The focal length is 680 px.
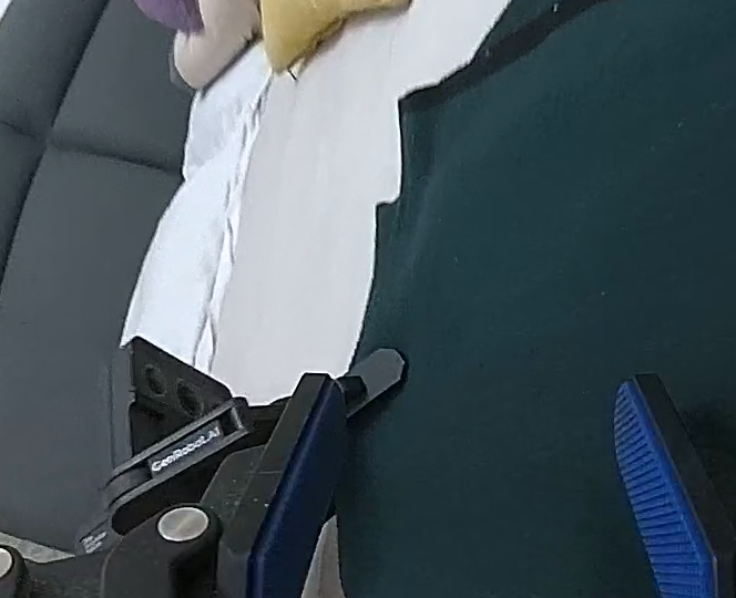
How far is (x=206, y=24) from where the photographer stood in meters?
1.400

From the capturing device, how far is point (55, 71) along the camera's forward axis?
5.982 ft

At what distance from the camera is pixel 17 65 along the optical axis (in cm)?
180.0

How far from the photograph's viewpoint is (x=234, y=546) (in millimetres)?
80

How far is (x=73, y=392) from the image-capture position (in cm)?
179.0

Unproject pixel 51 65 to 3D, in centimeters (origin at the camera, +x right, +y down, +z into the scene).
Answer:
(-97.7, -65.9, 181.8)

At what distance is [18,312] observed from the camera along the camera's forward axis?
5.842 ft

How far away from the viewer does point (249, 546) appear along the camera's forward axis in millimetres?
79

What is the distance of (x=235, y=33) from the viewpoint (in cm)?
140.2

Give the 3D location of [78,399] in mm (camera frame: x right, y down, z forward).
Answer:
(-820, 291, 1792)

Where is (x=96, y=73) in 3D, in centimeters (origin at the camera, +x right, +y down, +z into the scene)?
(-82.5, -63.5, 184.0)

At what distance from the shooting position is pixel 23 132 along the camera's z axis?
5.959ft

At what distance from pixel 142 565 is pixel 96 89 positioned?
79.92 inches
